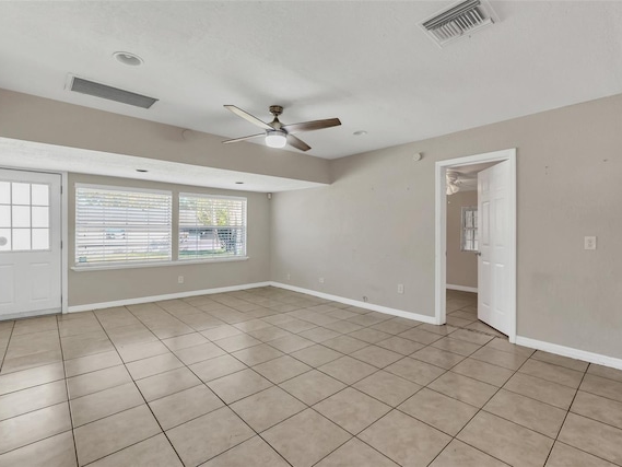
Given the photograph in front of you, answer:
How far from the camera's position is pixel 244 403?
234 cm

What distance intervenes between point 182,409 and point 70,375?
1311 millimetres

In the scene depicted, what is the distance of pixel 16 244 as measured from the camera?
453 cm

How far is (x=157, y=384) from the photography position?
2644 millimetres

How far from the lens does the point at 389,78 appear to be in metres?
2.57

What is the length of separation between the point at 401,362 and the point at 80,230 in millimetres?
5130

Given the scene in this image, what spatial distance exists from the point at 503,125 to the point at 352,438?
3580 mm

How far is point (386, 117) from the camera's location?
3474 millimetres

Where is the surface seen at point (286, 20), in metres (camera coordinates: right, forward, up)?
(-0.14, 1.88, 1.29)

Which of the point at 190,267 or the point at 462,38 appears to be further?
the point at 190,267

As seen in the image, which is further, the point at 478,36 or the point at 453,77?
the point at 453,77

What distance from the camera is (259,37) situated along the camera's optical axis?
2.06 metres

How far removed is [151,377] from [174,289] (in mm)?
3344

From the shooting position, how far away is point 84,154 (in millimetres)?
3594

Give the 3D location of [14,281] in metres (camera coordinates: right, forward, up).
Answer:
(-4.21, 4.50, -0.68)

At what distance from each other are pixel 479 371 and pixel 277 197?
529cm

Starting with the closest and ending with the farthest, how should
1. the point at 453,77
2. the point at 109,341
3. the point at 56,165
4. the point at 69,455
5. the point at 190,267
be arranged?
the point at 69,455 → the point at 453,77 → the point at 109,341 → the point at 56,165 → the point at 190,267

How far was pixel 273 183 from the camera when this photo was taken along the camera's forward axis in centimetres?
563

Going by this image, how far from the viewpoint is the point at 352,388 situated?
2.54 m

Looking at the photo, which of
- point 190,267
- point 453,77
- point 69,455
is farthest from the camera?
point 190,267

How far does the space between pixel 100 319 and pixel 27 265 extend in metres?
1.34

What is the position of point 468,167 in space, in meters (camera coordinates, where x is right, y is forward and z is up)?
(2.32, 4.52, 0.97)

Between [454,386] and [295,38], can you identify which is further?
[454,386]
